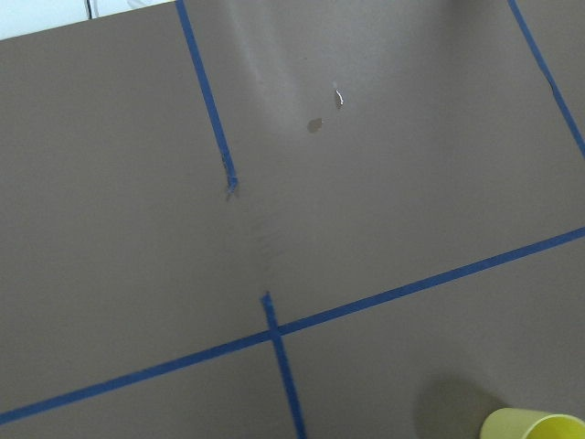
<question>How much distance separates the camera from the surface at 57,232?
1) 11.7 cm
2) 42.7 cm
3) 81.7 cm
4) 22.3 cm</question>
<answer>2) 42.7 cm</answer>
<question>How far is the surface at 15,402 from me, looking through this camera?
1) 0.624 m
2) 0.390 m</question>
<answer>2) 0.390 m</answer>
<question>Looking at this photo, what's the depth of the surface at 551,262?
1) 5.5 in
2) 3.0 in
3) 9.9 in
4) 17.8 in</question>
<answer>4) 17.8 in</answer>
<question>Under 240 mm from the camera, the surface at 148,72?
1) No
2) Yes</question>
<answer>1) No</answer>
